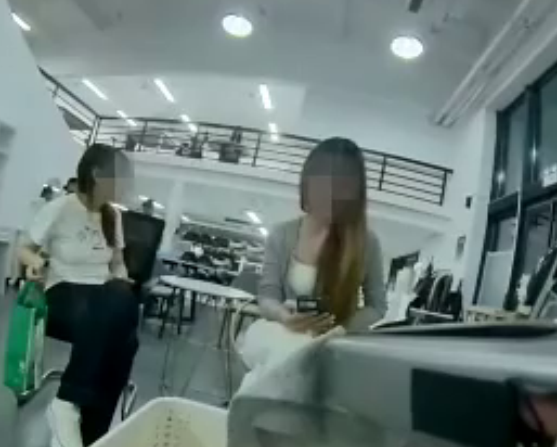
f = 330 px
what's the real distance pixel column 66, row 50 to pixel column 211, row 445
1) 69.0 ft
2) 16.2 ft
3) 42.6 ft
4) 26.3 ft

4)

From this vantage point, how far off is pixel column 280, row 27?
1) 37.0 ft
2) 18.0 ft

2)

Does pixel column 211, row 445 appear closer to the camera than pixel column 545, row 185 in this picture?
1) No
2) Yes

2)

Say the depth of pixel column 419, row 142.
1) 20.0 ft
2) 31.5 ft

1)

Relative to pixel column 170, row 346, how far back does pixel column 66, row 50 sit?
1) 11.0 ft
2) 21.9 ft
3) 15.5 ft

1)

